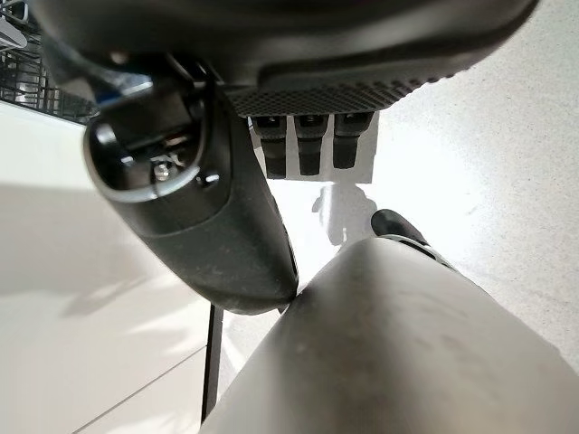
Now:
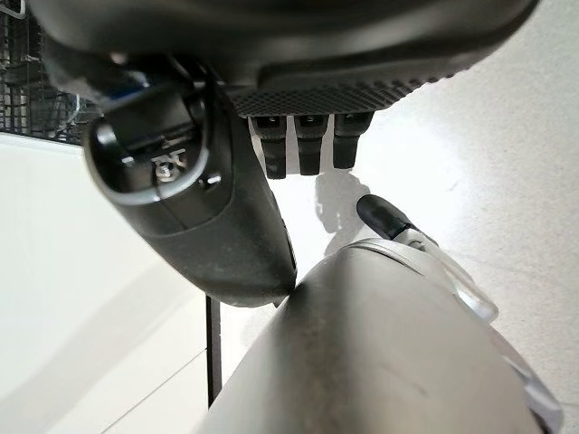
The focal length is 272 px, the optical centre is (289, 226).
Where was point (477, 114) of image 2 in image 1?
[503, 139]
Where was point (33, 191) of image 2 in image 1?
[59, 174]
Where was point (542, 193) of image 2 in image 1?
[563, 225]
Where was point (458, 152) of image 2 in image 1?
[480, 176]
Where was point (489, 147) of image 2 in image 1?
[513, 174]
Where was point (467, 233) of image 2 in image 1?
[482, 259]
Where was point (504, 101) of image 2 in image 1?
[532, 129]
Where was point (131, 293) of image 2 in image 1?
[140, 283]
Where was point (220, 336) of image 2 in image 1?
[220, 336]
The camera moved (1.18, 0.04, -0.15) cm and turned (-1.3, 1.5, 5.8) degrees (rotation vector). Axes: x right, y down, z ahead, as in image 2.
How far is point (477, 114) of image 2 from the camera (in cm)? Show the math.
Match in image 1: (503, 139)
Lens distortion: small
With the camera's turn undone = (503, 139) rotated by (1.3, -1.5, -5.8) degrees = (483, 113)
Shift in x = 483 - 477 = 6 px, too small to triangulate
Depth by eye ~ 56.5 cm
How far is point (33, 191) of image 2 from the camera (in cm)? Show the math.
Match in image 1: (59, 174)
Lens distortion: small
With the camera's turn undone = (59, 174) rotated by (1.3, -1.5, -5.8) degrees = (41, 191)
Shift in x = 41 - 33 = 8 px, too small to triangulate
Depth by eye ~ 34.9 cm
